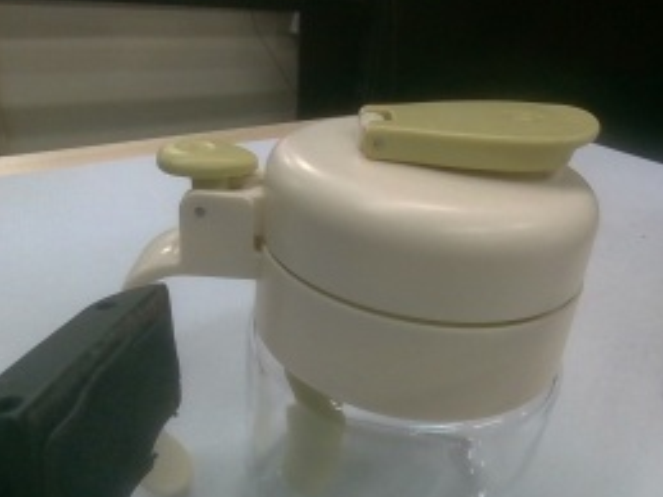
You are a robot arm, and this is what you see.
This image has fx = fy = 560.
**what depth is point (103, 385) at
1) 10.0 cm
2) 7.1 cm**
2

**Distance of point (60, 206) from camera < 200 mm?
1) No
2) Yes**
1

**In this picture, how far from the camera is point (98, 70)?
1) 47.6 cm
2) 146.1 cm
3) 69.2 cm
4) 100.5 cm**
2

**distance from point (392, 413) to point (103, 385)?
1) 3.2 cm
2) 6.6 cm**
2

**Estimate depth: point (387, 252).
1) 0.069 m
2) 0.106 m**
2

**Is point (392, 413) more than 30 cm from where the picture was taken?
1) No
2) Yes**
1

